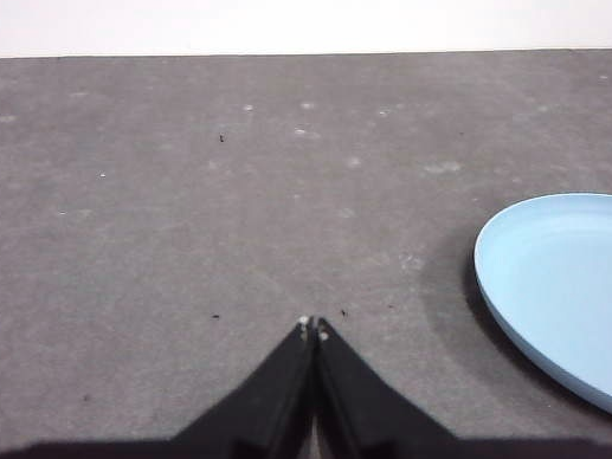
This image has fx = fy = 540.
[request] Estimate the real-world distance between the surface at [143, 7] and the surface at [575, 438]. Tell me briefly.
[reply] Estimated: 68.1 centimetres.
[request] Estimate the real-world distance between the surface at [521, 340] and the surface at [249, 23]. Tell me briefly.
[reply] Estimated: 59.5 centimetres.
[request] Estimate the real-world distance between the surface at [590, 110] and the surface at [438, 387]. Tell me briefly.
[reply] Estimated: 45.3 centimetres.
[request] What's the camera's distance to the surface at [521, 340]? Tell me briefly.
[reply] Approximately 26.4 centimetres.
